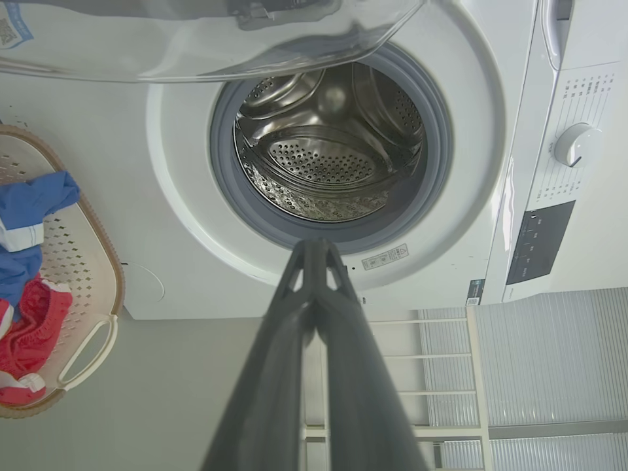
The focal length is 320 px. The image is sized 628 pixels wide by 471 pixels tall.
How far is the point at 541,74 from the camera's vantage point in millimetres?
360

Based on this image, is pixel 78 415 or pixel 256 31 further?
pixel 78 415

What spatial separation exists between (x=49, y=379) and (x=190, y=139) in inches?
14.11

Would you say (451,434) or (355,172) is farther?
(451,434)

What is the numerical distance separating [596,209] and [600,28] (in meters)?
0.291

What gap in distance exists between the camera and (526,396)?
1580mm

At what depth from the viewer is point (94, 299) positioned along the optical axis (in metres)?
0.503

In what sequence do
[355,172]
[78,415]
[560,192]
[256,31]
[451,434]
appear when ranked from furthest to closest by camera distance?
1. [451,434]
2. [355,172]
3. [78,415]
4. [560,192]
5. [256,31]

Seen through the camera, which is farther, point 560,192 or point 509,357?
point 509,357

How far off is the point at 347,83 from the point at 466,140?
41.6 centimetres

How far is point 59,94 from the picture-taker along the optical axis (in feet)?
1.384

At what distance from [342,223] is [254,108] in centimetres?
41.6

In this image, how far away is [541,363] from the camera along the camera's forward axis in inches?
62.69

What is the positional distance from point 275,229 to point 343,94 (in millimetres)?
414

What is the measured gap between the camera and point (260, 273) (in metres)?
0.596

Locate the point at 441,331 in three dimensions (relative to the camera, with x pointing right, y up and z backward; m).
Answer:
(0.715, -0.537, -1.780)

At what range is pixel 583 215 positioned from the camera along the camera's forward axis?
0.501 meters

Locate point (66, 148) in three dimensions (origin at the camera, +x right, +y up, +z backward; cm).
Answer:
(-36.0, 12.6, -46.9)

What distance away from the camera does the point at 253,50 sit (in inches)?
15.18

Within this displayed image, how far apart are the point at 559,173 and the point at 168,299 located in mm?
713

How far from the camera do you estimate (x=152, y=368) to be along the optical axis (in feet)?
2.588

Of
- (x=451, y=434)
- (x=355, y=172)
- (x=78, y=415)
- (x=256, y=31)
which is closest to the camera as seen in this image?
(x=256, y=31)

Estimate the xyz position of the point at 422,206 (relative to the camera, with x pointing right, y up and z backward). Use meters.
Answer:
(0.169, 0.045, -0.492)
